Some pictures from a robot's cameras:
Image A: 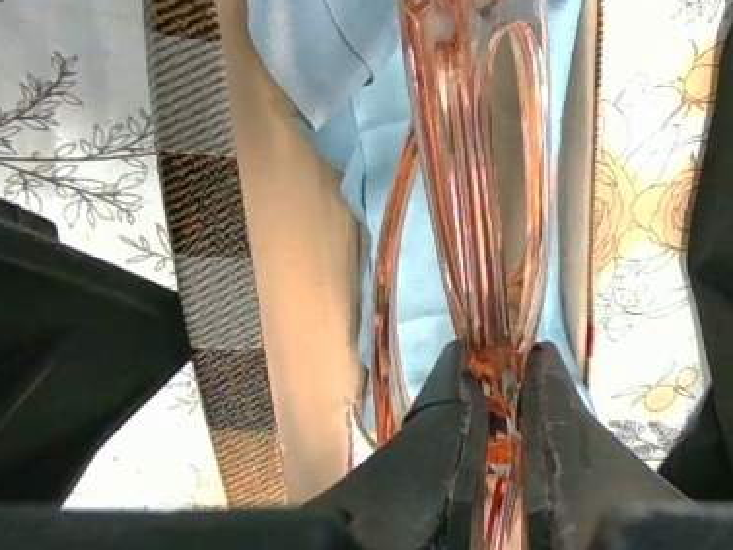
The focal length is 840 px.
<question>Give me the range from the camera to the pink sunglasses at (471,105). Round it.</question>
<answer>4 inches</answer>
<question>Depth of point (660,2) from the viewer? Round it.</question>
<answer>8 inches</answer>
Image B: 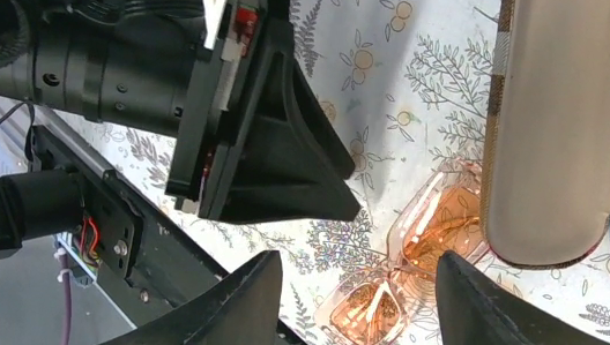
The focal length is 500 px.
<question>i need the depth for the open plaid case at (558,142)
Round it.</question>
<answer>9 inches</answer>
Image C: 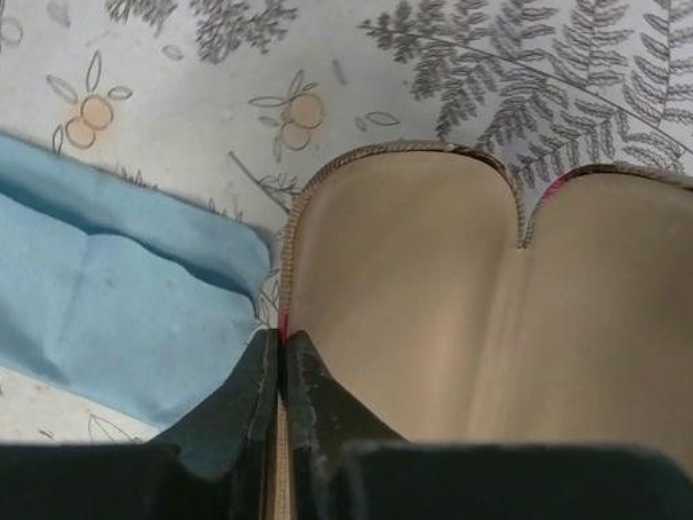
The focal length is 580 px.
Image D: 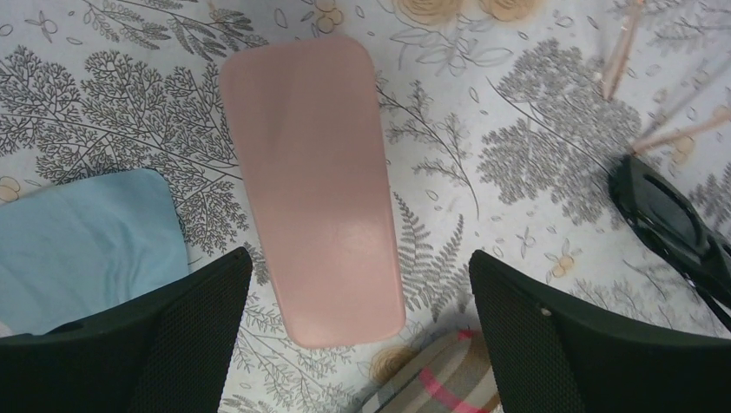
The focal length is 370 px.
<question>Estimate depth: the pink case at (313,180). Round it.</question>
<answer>7 inches</answer>
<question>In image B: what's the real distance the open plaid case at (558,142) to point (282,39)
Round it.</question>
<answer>5 inches</answer>
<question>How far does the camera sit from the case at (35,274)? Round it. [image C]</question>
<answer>7 inches</answer>
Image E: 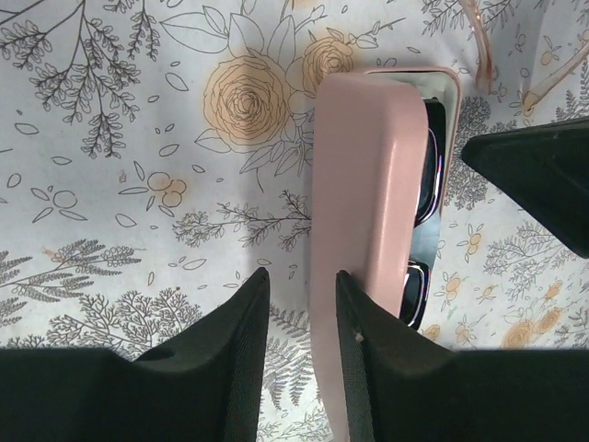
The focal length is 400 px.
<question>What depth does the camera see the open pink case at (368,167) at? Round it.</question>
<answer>5 inches</answer>
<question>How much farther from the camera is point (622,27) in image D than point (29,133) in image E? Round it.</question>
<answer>2 inches</answer>
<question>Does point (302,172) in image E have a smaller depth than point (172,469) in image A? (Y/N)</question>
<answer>Y</answer>
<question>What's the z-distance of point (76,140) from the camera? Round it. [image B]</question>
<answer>21 inches</answer>
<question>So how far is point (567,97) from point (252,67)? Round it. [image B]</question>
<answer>6 inches</answer>
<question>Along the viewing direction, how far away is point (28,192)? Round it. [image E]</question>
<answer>6 inches</answer>
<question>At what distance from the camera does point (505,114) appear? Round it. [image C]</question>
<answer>7 inches</answer>
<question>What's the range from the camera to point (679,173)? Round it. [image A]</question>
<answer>9 inches</answer>
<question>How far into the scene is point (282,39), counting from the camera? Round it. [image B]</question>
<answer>8 inches</answer>
